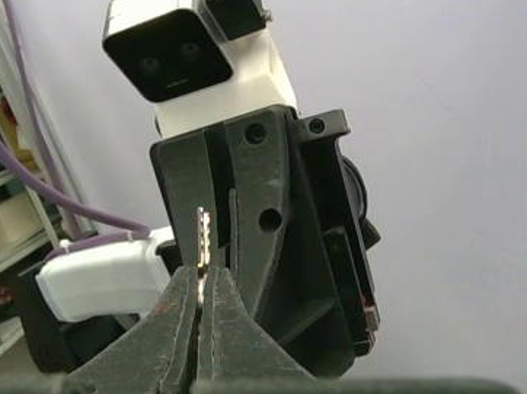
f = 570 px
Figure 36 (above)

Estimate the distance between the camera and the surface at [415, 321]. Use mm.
716 mm.
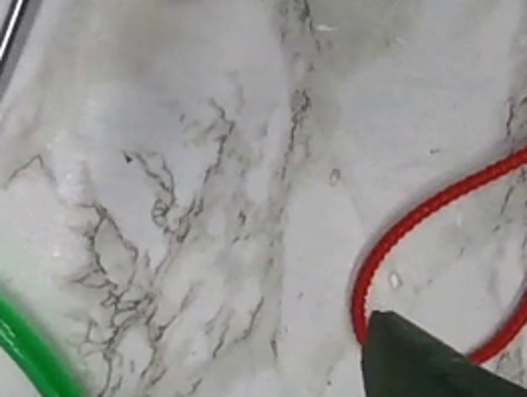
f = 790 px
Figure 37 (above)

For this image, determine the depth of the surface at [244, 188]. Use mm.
282 mm.
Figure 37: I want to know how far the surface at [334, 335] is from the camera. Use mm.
295 mm.
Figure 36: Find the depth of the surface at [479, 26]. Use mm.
583 mm.
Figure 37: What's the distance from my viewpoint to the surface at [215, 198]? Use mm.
283 mm.
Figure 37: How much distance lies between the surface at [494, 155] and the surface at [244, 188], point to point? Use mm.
88 mm.
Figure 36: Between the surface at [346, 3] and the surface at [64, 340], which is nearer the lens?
The surface at [64, 340].
